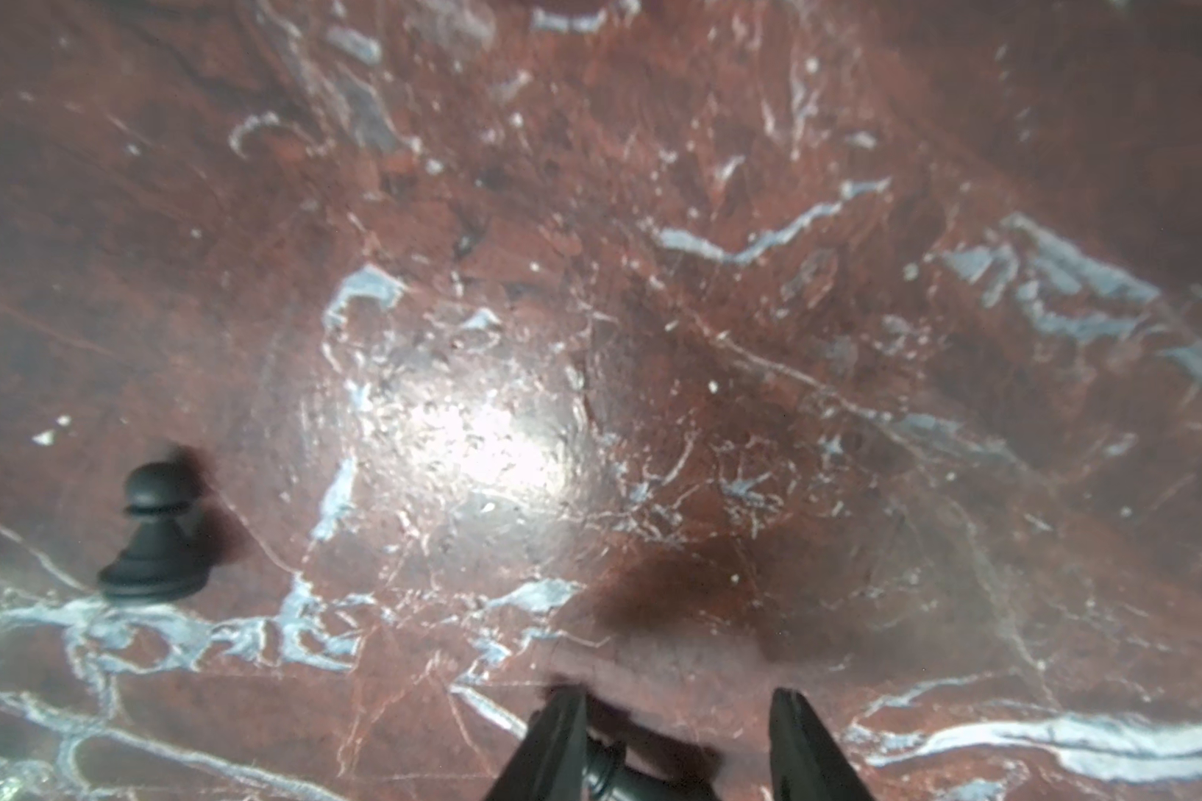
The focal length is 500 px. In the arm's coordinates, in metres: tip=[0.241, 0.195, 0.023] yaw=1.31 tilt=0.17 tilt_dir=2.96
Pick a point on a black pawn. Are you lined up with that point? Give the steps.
Black pawn: pixel (159, 568)
Going straight down, the gripper lands at: (677, 659)
Gap right in the image ≈ -0.098 m
Gap up in the image ≈ 0.027 m
Image right, in the arm's axes = (cos(yaw), sin(yaw)) = (cos(1.31), sin(1.31)) = (0.258, 0.966)
Image up, in the arm's axes = (-sin(yaw), cos(yaw)) = (-0.966, 0.258)
Move = gap right * image right + gap up * image up = -0.098 * (0.258, 0.966) + 0.027 * (-0.966, 0.258) = (-0.051, -0.088) m
Target = tip + move = (0.241, 0.195) + (-0.051, -0.088) = (0.190, 0.107) m
Length of the move = sqrt((-0.051)^2 + (-0.088)^2) = 0.102 m
Lined up (within 0.02 m)? 0.102 >= 0.02, so no
